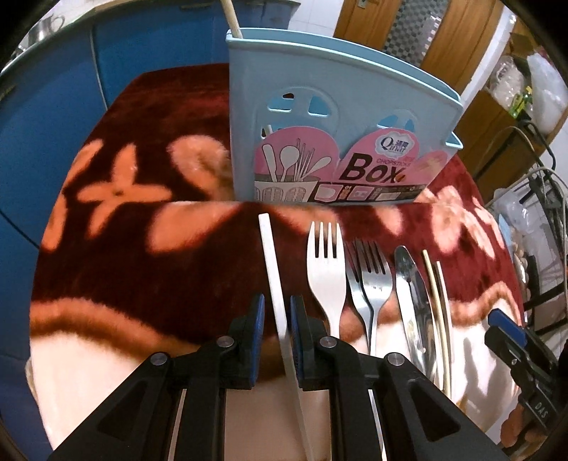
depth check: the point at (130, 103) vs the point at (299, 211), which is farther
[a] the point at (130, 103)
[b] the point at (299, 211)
a
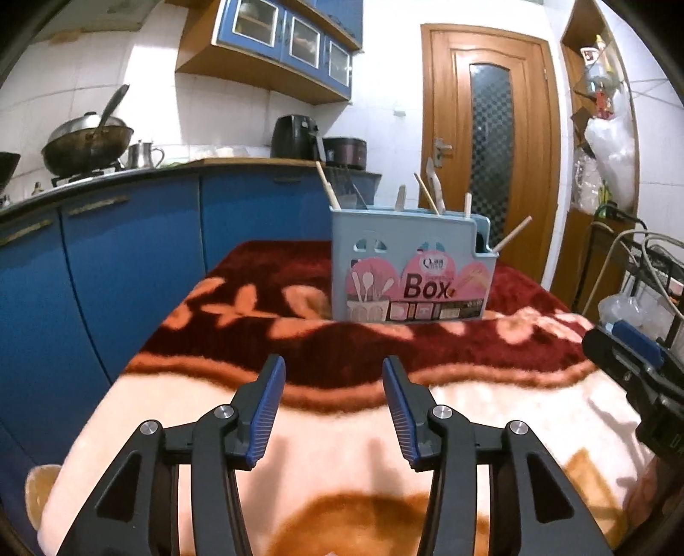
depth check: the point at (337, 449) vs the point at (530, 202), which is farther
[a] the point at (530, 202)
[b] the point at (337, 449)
a
